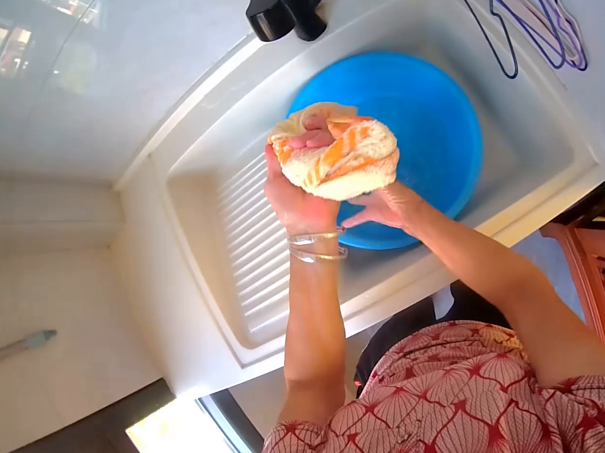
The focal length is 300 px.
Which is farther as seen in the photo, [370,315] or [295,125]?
[370,315]

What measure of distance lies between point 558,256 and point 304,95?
1076 mm

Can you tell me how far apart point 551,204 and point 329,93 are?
0.466 metres

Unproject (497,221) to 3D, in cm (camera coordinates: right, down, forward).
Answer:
(27.4, -0.8, 35.3)

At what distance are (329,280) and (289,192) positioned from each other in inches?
4.00

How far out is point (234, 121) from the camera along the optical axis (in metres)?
0.567

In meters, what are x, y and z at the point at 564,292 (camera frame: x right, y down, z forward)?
(1.076, 0.278, 0.848)

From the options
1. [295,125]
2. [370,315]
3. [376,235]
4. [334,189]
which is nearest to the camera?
[334,189]

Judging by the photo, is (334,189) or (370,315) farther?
(370,315)

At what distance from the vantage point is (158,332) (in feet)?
1.948

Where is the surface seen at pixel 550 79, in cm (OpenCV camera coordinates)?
(38.1, -24.8, 30.4)

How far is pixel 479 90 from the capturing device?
0.483 meters

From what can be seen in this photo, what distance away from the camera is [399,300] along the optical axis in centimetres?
38.9

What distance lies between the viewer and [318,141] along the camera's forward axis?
0.267m

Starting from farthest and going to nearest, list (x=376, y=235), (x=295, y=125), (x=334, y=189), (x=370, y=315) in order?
1. (x=376, y=235)
2. (x=370, y=315)
3. (x=295, y=125)
4. (x=334, y=189)

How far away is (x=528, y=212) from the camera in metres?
0.336

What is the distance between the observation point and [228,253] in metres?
0.608

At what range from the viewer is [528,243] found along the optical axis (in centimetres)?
89.6

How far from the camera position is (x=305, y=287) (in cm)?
30.8

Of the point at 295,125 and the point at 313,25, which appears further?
the point at 313,25

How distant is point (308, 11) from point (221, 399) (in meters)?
0.935

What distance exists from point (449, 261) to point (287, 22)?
1.154 feet

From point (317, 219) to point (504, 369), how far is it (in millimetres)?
220
